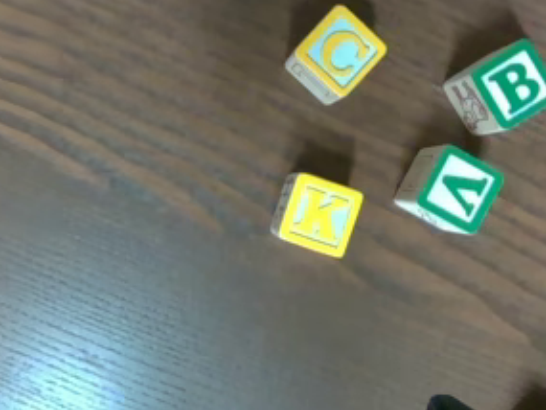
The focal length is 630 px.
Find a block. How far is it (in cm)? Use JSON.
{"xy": [336, 56], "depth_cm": 26.8}
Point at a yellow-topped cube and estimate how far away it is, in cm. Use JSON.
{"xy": [320, 204], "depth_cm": 26.9}
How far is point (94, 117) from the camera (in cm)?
29.7
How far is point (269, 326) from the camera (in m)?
0.302
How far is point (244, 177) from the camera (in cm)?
29.9
